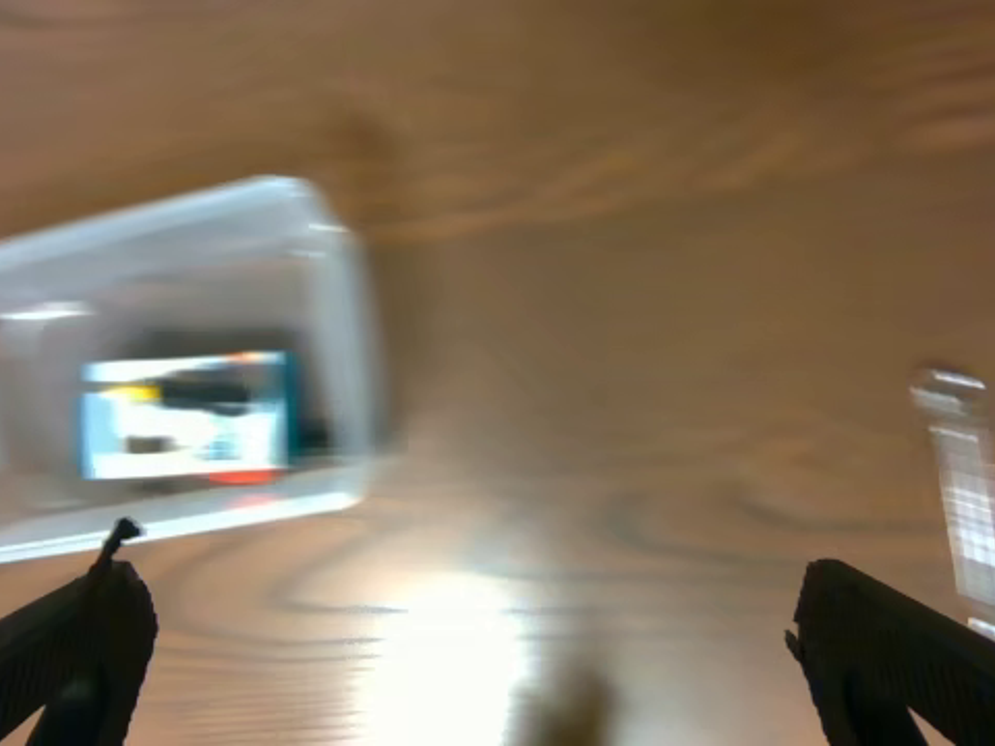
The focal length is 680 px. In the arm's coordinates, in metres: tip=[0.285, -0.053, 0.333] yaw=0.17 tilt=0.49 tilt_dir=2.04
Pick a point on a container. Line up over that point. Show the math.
Container: at (218, 270)
Spot straight below the gripper: (555, 445)
Gap right in the image ≈ -0.237 m
Gap up in the image ≈ 0.120 m
Image right, in the arm's axes = (cos(yaw), sin(yaw)) = (cos(0.17), sin(0.17)) = (0.986, 0.169)
Image up, in the arm's axes = (-sin(yaw), cos(yaw)) = (-0.169, 0.986)
Move = gap right × image right + gap up × image up = -0.237 × (0.986, 0.169) + 0.120 × (-0.169, 0.986) = (-0.254, 0.078) m
Goal = tip + move = (0.285, -0.053) + (-0.254, 0.078) = (0.031, 0.025) m
Distance to move = √((-0.254)² + 0.078²) = 0.266 m
Lined up before moving (within 0.02 m)? 0.266 ≥ 0.02, so no
